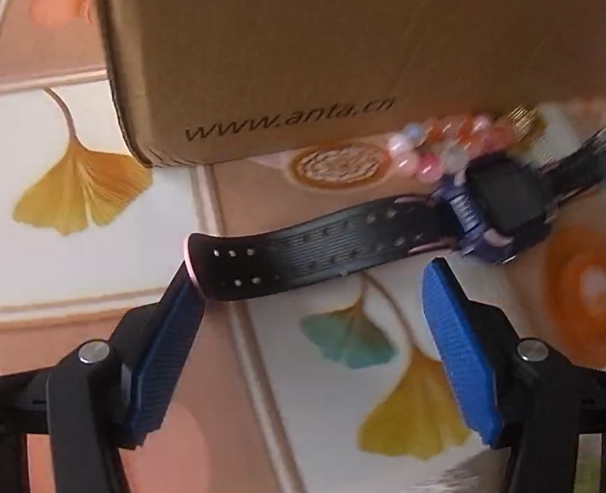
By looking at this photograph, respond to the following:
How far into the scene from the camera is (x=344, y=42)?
11.4 centimetres

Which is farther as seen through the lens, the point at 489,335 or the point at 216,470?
the point at 216,470

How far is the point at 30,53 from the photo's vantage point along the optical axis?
15.6 centimetres

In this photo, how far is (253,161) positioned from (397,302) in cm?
7.3

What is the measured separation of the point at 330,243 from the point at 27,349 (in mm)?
106

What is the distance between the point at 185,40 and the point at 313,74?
0.144 feet

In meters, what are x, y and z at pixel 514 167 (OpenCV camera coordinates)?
(0.087, -0.029, 0.160)

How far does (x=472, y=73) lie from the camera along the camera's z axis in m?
0.152

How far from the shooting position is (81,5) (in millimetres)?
173

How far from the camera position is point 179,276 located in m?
0.114

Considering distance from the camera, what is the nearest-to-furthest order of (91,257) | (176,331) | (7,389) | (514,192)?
(7,389)
(176,331)
(91,257)
(514,192)

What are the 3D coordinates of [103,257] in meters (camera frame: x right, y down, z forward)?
(-0.066, 0.006, 0.133)

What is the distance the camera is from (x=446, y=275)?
0.110 m

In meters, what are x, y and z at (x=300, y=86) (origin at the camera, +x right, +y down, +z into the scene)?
(-0.001, -0.049, 0.127)

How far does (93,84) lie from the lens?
157 millimetres

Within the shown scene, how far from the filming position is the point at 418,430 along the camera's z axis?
0.427 ft

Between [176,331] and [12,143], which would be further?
[12,143]

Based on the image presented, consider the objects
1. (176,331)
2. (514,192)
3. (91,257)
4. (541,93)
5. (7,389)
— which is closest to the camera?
(7,389)

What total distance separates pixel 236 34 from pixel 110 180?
7.6 centimetres

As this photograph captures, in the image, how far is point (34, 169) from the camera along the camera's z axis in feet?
0.451

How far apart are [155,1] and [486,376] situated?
105mm

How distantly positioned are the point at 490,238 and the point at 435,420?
67 mm

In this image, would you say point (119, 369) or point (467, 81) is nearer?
point (119, 369)
